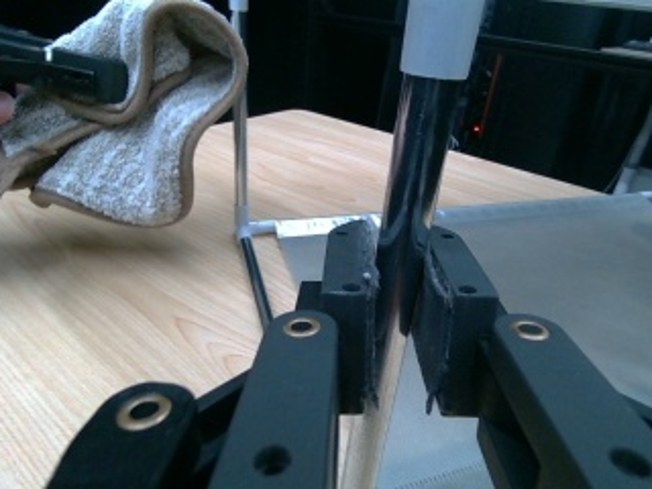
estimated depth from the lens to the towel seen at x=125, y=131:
292 mm
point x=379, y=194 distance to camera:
461 mm
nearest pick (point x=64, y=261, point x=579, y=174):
point x=64, y=261
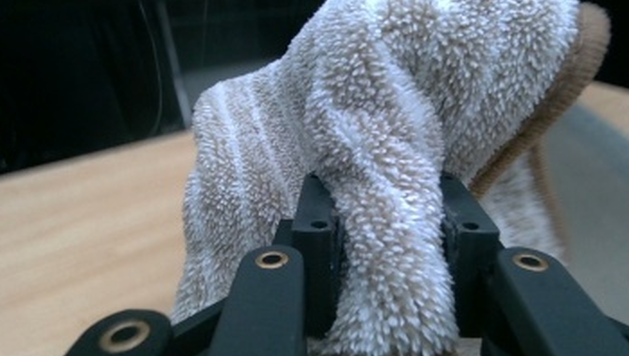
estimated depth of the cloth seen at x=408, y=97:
93 mm
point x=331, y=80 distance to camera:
96 mm
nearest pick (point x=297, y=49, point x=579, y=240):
point x=297, y=49
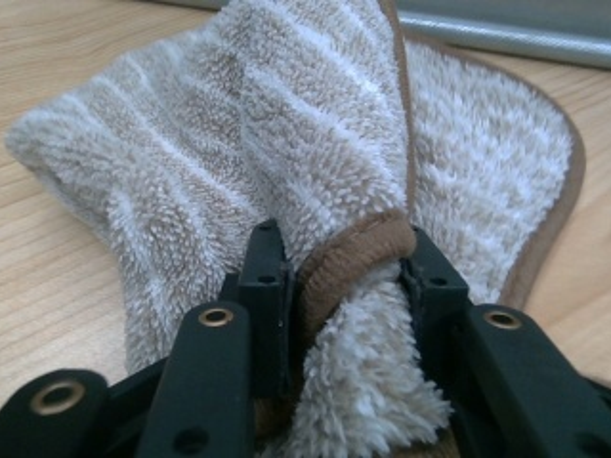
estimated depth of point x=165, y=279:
97 mm
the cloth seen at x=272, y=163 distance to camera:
98 mm
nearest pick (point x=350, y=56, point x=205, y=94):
point x=350, y=56
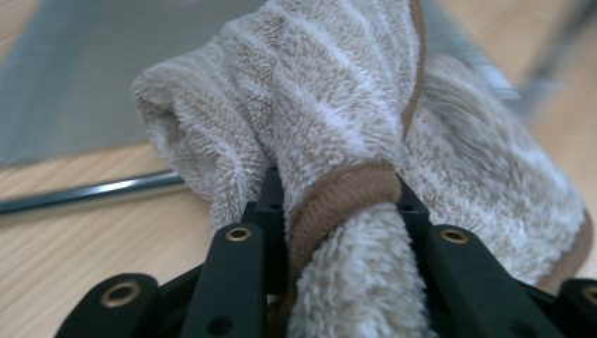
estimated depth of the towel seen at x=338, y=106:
84 mm
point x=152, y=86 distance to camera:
115 mm
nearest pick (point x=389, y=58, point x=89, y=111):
point x=389, y=58
